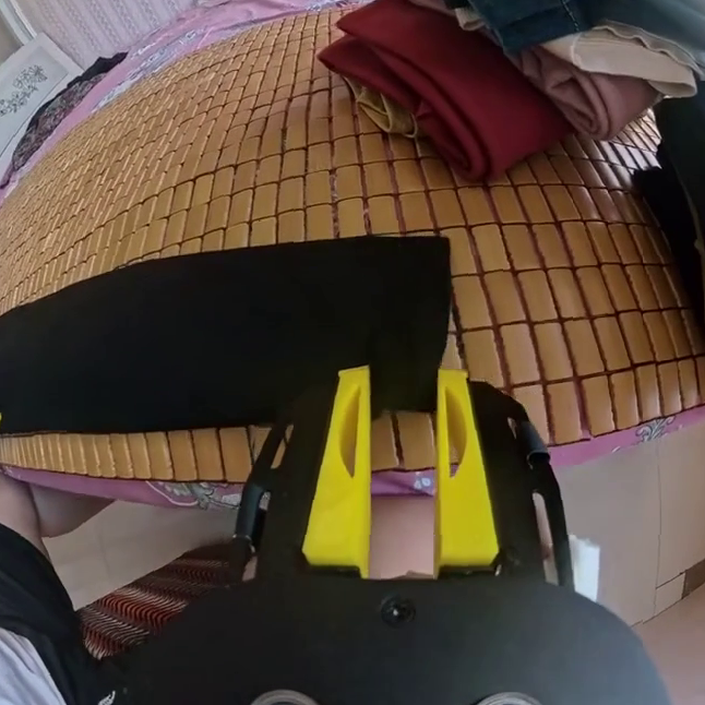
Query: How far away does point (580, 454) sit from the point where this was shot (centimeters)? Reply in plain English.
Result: The camera is 18.6 cm from point (580, 454).
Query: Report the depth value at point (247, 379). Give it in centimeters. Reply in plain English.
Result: About 22.2 cm.
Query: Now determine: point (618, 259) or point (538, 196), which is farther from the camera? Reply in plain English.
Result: The farther one is point (538, 196).
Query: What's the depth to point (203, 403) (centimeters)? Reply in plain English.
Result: Its depth is about 22.5 cm.
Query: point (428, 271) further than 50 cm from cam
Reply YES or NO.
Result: NO
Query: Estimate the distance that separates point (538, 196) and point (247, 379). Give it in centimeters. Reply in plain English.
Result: They're about 29.2 cm apart.
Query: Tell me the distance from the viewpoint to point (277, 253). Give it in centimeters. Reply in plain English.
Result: Roughly 24.8 cm from the viewpoint.
